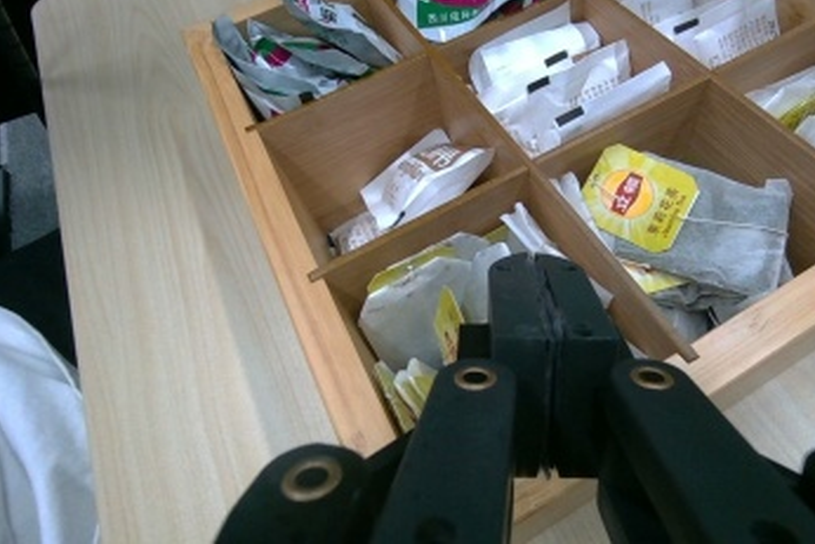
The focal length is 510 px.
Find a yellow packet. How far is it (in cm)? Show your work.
Pixel: (639, 194)
Opposite edges: (590, 175), (682, 218)
Apparent span = √((682 − 590)² + (218 − 175)²) = 102 px
Physical span ≈ 3.1 cm
Distance from the camera = focal length × physical span / apparent span = 510 × 3.1 / 102 = 15.5 cm
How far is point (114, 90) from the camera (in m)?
0.32
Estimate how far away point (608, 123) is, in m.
0.16
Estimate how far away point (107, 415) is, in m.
0.21
